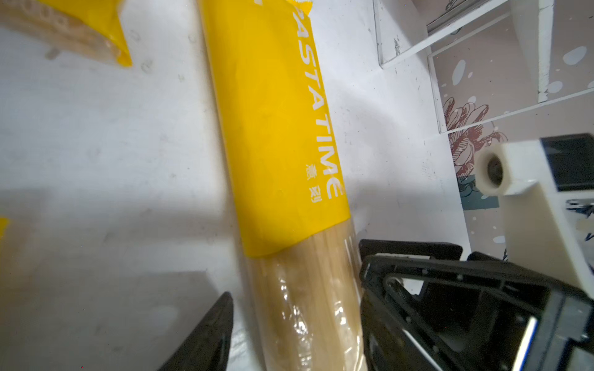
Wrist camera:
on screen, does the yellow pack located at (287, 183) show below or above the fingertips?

Above.

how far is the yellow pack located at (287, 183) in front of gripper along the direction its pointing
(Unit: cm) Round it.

Around 4cm.

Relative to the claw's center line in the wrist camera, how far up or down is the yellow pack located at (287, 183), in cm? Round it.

4cm up.

